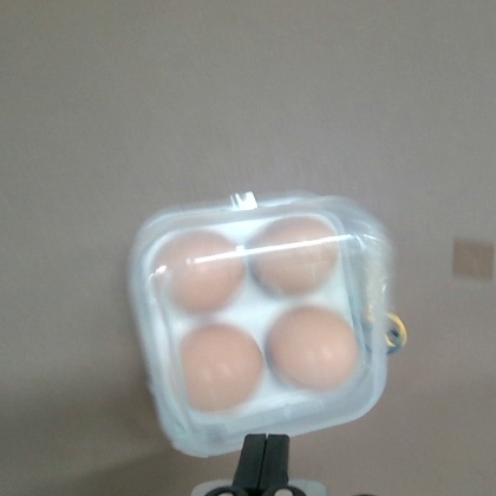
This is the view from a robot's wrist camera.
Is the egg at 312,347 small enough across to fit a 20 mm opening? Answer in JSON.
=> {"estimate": false}
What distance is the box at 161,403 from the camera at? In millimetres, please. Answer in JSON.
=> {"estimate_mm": 213}
